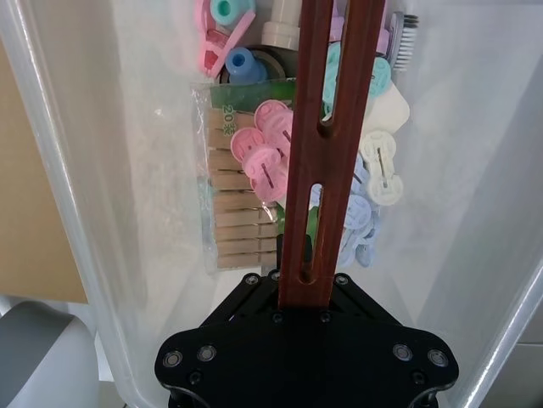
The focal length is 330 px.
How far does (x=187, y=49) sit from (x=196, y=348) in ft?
0.590

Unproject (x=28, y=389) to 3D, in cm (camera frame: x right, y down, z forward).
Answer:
(-29.1, 22.4, 39.9)

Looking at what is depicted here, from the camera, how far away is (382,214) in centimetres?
27.7

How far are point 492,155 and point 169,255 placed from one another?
27.6cm

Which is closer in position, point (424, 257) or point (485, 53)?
point (485, 53)

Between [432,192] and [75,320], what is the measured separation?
0.503 m

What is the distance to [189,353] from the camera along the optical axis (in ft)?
0.359

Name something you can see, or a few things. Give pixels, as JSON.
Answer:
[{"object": "handle", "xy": [327, 144]}]

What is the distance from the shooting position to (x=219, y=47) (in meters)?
0.203

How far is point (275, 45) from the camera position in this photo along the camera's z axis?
0.204 metres

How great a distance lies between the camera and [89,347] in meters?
0.518

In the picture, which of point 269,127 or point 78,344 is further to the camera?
point 78,344

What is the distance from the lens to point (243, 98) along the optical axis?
215mm

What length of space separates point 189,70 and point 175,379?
0.603 feet

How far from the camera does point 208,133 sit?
22.8 centimetres

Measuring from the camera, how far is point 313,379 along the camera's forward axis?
0.330ft

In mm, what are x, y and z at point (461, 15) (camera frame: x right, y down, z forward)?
(123, -121, 213)

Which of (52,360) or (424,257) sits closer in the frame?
(424,257)
